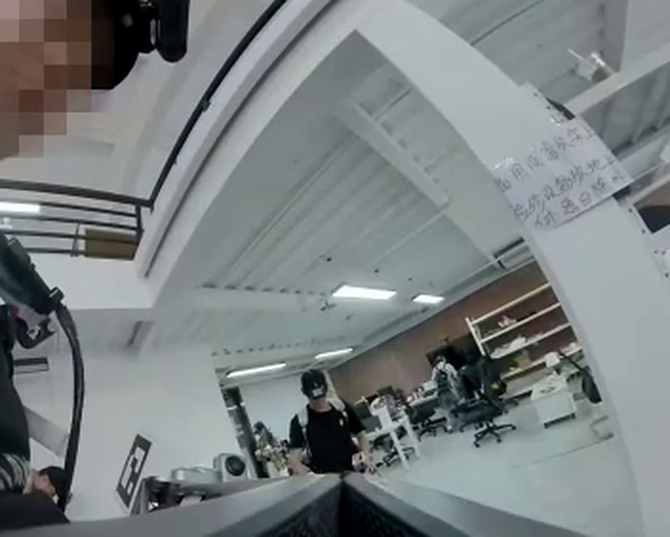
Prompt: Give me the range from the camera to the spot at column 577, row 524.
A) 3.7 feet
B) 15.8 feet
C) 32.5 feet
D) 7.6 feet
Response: A) 3.7 feet

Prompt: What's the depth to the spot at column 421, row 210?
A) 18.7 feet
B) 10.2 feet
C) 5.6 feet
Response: B) 10.2 feet

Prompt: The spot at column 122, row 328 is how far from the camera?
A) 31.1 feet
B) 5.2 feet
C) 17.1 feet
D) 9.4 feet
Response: D) 9.4 feet

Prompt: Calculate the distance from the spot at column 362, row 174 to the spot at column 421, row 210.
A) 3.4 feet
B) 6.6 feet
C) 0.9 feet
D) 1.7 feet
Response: A) 3.4 feet

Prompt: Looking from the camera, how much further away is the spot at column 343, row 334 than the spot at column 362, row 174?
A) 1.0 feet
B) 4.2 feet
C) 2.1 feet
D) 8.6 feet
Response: D) 8.6 feet

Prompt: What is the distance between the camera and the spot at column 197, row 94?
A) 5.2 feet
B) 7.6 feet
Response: B) 7.6 feet

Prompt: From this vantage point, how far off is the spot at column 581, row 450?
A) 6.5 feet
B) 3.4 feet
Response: A) 6.5 feet

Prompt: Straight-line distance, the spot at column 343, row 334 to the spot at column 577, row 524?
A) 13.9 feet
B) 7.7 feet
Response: A) 13.9 feet

